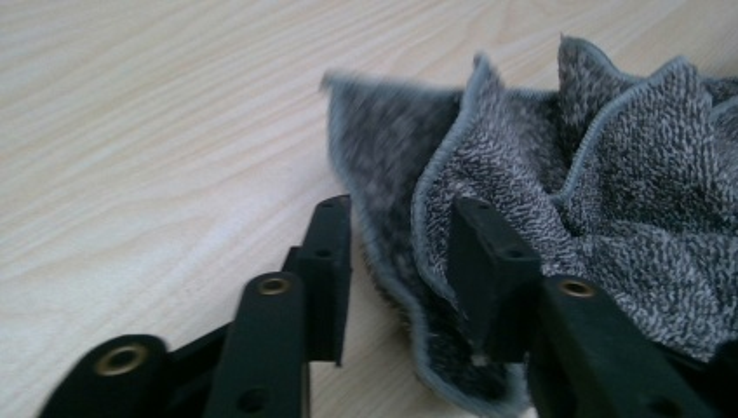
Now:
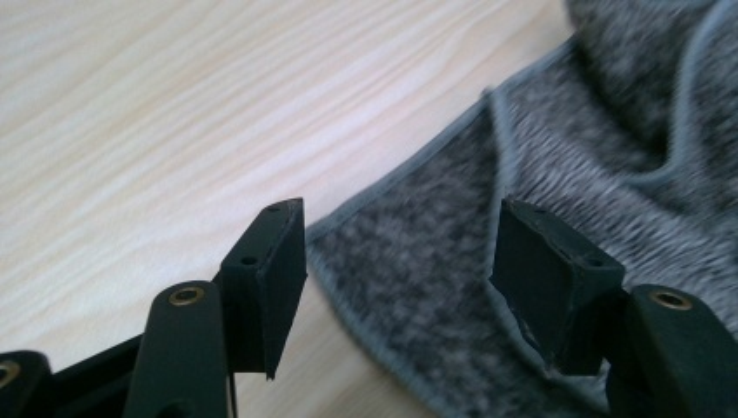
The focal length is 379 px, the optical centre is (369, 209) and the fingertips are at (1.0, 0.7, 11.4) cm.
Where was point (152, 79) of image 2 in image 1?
[136, 72]
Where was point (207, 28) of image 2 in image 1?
[191, 34]
